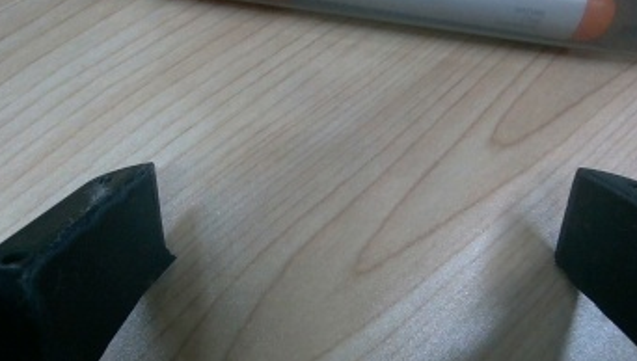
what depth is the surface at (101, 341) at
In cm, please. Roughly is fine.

About 7 cm from the camera.

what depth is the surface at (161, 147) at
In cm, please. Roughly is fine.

About 11 cm from the camera.

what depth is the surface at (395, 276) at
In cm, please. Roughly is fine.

About 10 cm from the camera.

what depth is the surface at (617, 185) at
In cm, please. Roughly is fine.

About 7 cm from the camera.

